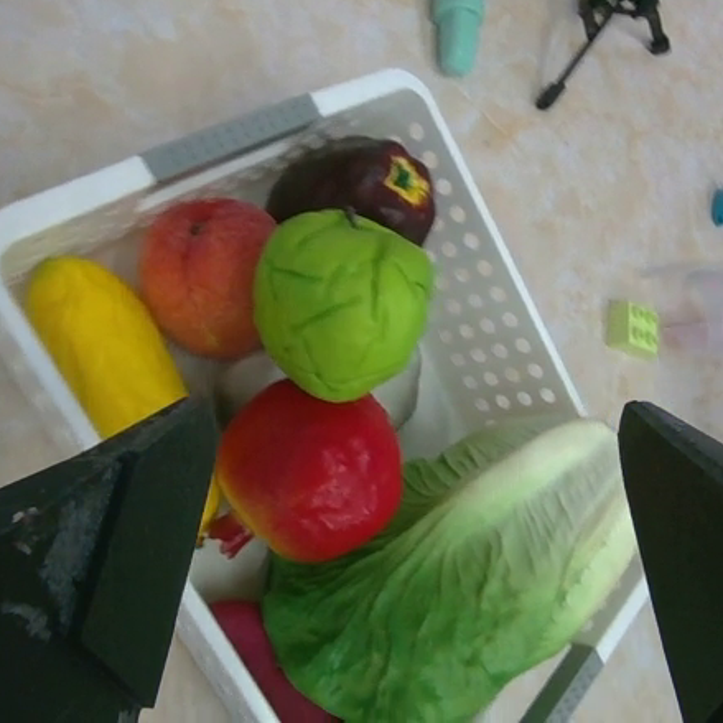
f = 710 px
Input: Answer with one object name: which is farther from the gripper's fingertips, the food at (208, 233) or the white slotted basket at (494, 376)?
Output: white slotted basket
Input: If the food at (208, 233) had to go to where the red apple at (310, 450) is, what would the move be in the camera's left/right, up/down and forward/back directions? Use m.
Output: right 0.04, then down 0.08, then back 0.02
